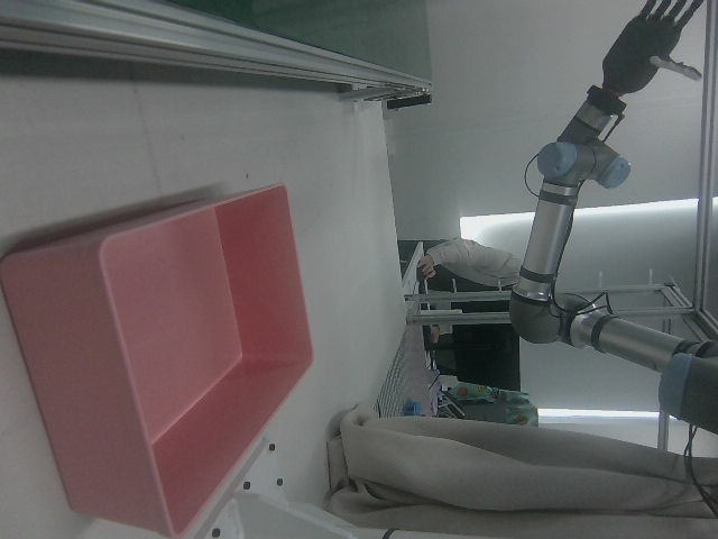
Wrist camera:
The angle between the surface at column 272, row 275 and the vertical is 2 deg.
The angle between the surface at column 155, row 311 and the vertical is 90 deg.
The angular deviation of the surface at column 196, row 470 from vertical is 3 deg.
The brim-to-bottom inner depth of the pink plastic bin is 0.10 m.
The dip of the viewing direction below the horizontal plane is 16 deg.
